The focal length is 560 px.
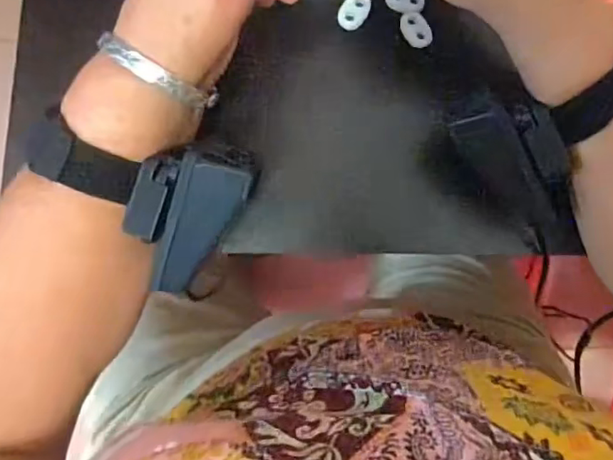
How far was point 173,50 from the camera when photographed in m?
0.227

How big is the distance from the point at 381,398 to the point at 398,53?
0.631 feet

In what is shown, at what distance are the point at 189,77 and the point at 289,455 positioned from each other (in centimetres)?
15.8

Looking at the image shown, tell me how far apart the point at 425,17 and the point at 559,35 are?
0.099m

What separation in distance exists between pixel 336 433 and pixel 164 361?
12.51 inches

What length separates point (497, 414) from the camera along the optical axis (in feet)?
0.764

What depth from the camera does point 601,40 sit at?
22.1 centimetres

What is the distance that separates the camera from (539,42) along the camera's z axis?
22.9 cm

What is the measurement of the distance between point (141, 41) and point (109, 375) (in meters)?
0.353

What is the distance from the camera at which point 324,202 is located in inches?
13.86

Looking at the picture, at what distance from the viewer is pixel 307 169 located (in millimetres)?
349

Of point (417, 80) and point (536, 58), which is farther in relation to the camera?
point (417, 80)

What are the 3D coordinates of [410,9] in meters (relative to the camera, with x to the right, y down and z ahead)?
(0.061, -0.129, 0.306)

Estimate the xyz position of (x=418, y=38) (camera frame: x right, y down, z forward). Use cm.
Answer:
(6.5, -11.2, 30.6)

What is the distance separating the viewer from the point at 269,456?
0.758 feet

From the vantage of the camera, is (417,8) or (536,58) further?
(417,8)

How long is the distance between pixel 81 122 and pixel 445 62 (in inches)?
7.73

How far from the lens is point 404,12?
1.005ft

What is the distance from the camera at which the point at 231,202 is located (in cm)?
24.2

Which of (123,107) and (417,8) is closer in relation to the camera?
(123,107)

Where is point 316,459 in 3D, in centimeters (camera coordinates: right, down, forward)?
(0.6, 8.7, 23.0)
